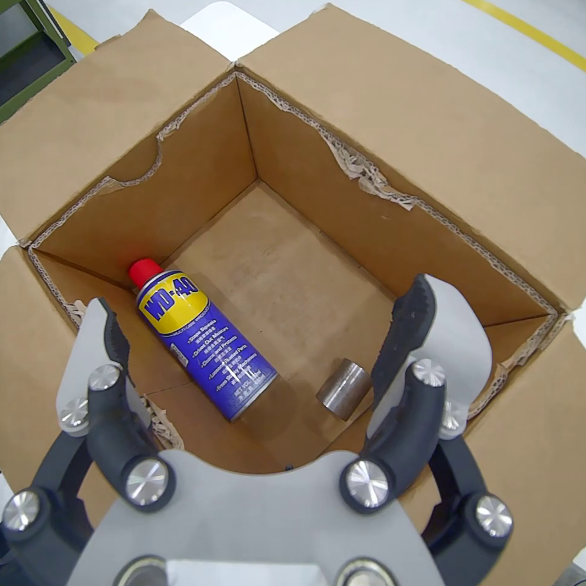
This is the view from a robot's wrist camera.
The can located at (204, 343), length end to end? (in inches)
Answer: 6.3 in
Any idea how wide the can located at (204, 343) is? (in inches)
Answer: 2.4 in
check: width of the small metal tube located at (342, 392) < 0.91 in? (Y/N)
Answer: N
